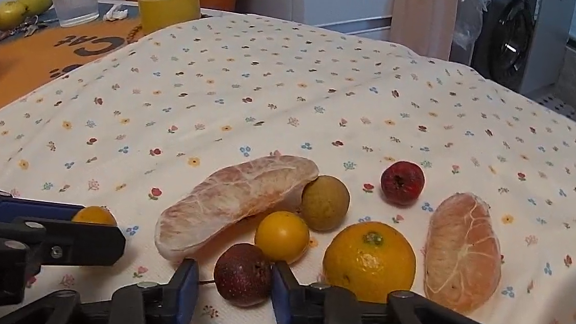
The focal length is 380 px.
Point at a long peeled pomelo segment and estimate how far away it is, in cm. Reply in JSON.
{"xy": [462, 256], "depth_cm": 15.2}
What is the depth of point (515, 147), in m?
0.24
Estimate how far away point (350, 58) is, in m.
0.37
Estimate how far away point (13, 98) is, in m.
0.35
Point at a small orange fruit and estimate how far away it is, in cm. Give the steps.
Location: (281, 235)
Opposite edges: (264, 218), (301, 255)
Apparent size = sqrt((301 - 264)**2 + (255 - 218)**2) = 52 px
True size ~ 2.4 cm
Depth = focal length * true size / apparent size = 380 * 2.4 / 52 = 17.5 cm
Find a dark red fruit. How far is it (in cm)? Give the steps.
Location: (241, 270)
Opposite edges: (240, 243), (244, 306)
Apparent size = sqrt((244 - 240)**2 + (306 - 243)**2) = 63 px
True size ~ 2.7 cm
Depth = focal length * true size / apparent size = 380 * 2.7 / 63 = 16.3 cm
